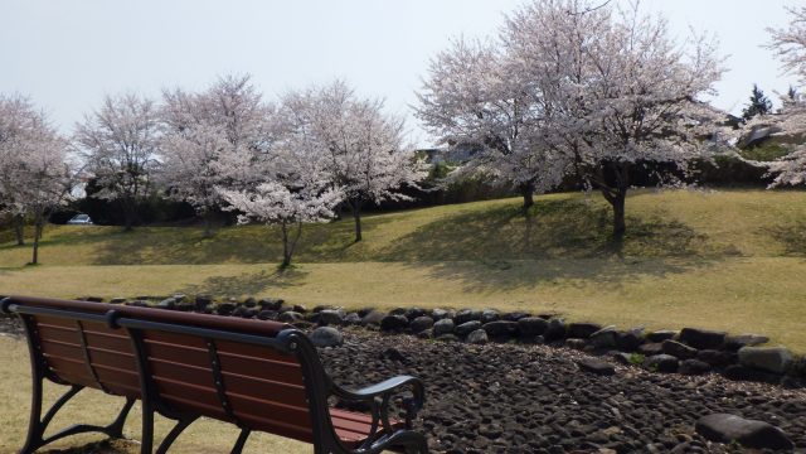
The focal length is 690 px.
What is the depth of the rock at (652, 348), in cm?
984.8
